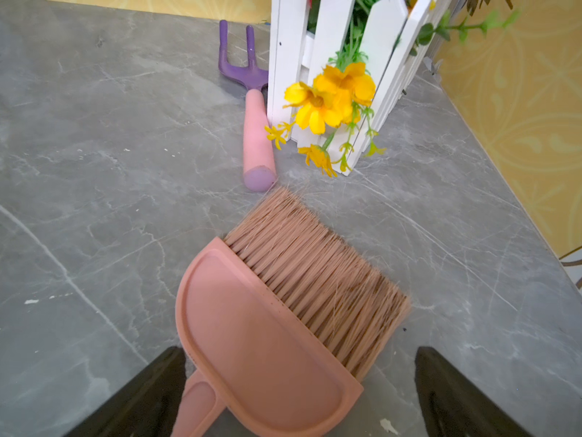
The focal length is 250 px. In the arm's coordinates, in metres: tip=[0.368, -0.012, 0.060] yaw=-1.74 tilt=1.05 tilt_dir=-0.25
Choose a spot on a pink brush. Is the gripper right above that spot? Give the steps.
Pink brush: pixel (268, 340)
Going straight down, the gripper lands at: (279, 369)
Error right in the picture ≈ -0.007 m
Error up in the picture ≈ 0.013 m
Picture right, in the arm's axes = (cos(yaw), sin(yaw)) = (cos(-1.74), sin(-1.74)) = (-0.168, -0.986)
Picture up, in the arm's axes = (-sin(yaw), cos(yaw)) = (0.986, -0.168)
Move = error right · picture right + error up · picture up = -0.007 · (-0.168, -0.986) + 0.013 · (0.986, -0.168) = (0.014, 0.005) m
Goal = tip + move = (0.368, -0.012) + (0.014, 0.005) = (0.382, -0.007) m
Length of the move = √(0.014² + 0.005²) = 0.015 m
Lined up (within 0.02 m)? 0.015 < 0.02, so yes
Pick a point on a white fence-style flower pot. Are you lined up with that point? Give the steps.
White fence-style flower pot: pixel (318, 56)
Going straight down, the gripper lands at: (279, 369)
Error right in the picture ≈ 0.012 m
Error up in the picture ≈ 0.167 m
Picture right, in the arm's axes = (cos(yaw), sin(yaw)) = (cos(-1.74), sin(-1.74)) = (-0.168, -0.986)
Picture up, in the arm's axes = (-sin(yaw), cos(yaw)) = (0.986, -0.168)
Move = error right · picture right + error up · picture up = 0.012 · (-0.168, -0.986) + 0.167 · (0.986, -0.168) = (0.163, -0.040) m
Goal = tip + move = (0.368, -0.012) + (0.163, -0.040) = (0.531, -0.052) m
Length of the move = √(0.163² + (-0.040)²) = 0.168 m
Lined up (within 0.02 m)? 0.168 ≥ 0.02, so no
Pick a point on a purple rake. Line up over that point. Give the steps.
Purple rake: pixel (252, 76)
Going straight down, the gripper lands at: (279, 369)
Error right in the picture ≈ -0.041 m
Error up in the picture ≈ 0.257 m
Picture right, in the arm's axes = (cos(yaw), sin(yaw)) = (cos(-1.74), sin(-1.74)) = (-0.168, -0.986)
Picture up, in the arm's axes = (-sin(yaw), cos(yaw)) = (0.986, -0.168)
Move = error right · picture right + error up · picture up = -0.041 · (-0.168, -0.986) + 0.257 · (0.986, -0.168) = (0.260, -0.003) m
Goal = tip + move = (0.368, -0.012) + (0.260, -0.003) = (0.628, -0.015) m
Length of the move = √(0.260² + (-0.003)²) = 0.260 m
Lined up before moving (within 0.02 m)? 0.260 ≥ 0.02, so no
